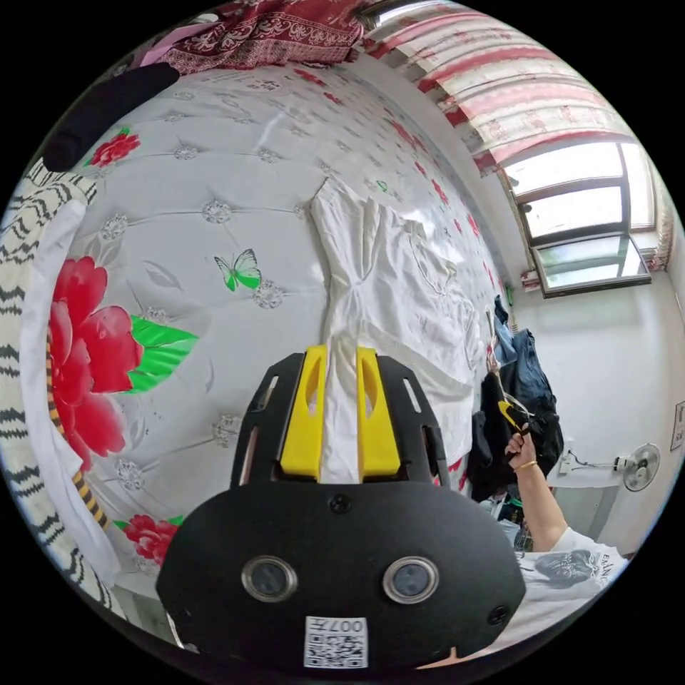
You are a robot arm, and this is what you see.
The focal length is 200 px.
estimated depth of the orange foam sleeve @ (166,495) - Not found
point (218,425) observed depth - 145 mm
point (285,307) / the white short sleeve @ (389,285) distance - 187 mm
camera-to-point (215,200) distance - 151 mm
